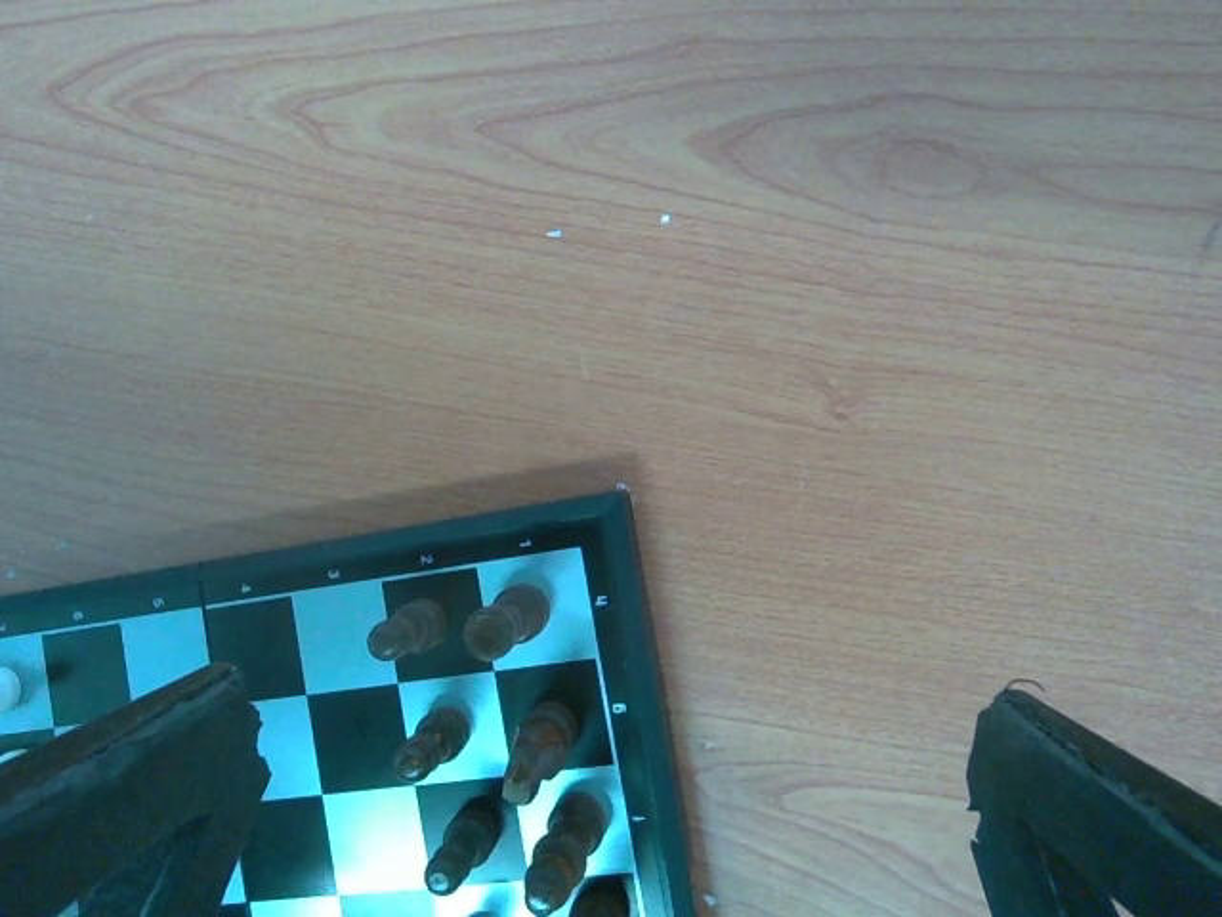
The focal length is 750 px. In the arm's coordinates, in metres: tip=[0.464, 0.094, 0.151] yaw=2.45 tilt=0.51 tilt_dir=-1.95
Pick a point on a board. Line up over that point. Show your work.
Board: pixel (346, 839)
Spot straight below the gripper: (698, 582)
Offset right in the image ≈ -0.107 m
Offset up in the image ≈ -0.081 m
Image right, in the arm's axes = (cos(yaw), sin(yaw)) = (cos(2.45), sin(2.45)) = (-0.770, 0.638)
Image up, in the arm's axes = (-sin(yaw), cos(yaw)) = (-0.638, -0.770)
Move = offset right × image right + offset up × image up = -0.107 × (-0.770, 0.638) + (-0.081) × (-0.638, -0.770) = (0.134, -0.006) m
Target = tip + move = (0.464, 0.094) + (0.134, -0.006) = (0.598, 0.088) m
Length of the move = √(0.134² + (-0.006)²) = 0.134 m
Lined up before the move (within 0.02 m)? 0.134 ≥ 0.02, so no
